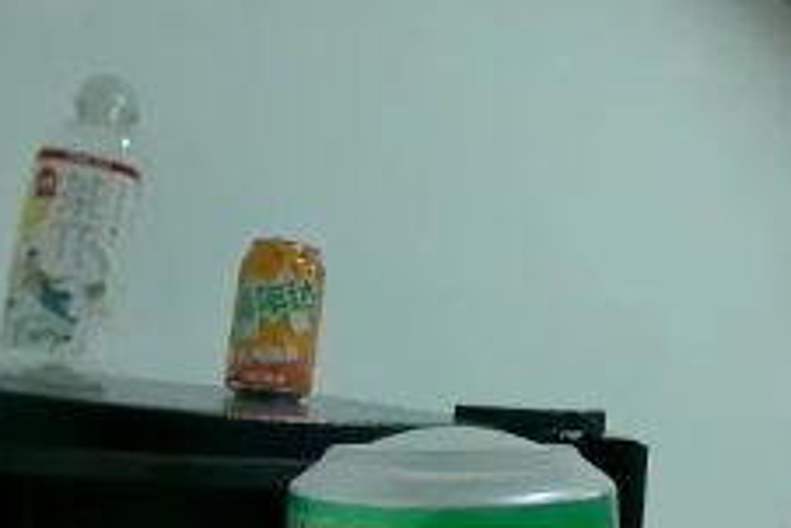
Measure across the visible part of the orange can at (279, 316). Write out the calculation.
Physical span ≈ 6.2 cm
Edges: (232, 311), (319, 322)
Span in pixels = √((319 − 232)² + (322 − 311)²) = 88 px
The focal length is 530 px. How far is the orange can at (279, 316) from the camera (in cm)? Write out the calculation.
Distance from the camera = focal length × physical span / span in pixels = 530 × 6.2 / 88 = 37.3 cm
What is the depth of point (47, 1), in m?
0.637
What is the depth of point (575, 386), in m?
1.063
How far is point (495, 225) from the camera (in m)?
1.005
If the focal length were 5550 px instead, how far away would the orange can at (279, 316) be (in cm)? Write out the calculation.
Distance from the camera = focal length × physical span / span in pixels = 5550 × 6.2 / 88 = 391.0 cm
